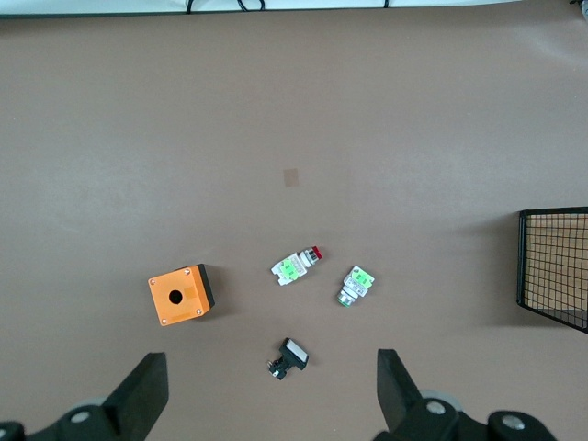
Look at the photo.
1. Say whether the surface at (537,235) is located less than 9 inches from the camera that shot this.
no
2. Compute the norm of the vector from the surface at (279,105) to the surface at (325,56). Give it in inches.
4.4
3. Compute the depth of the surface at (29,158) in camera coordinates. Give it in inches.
24.5
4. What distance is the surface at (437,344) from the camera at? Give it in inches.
23.2
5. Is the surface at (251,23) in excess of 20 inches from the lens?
yes
